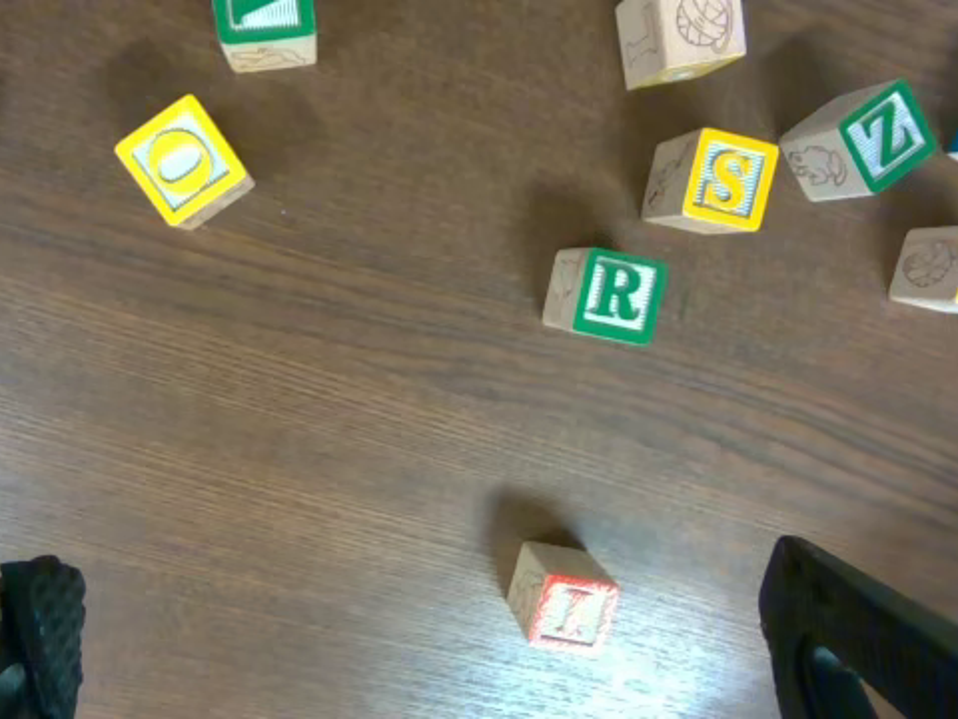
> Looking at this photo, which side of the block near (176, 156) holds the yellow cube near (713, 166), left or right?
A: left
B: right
B
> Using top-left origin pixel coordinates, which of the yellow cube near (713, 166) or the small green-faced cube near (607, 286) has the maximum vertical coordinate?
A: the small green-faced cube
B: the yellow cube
A
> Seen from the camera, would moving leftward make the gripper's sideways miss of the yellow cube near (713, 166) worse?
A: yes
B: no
A
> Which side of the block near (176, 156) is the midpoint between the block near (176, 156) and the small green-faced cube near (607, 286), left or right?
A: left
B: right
B
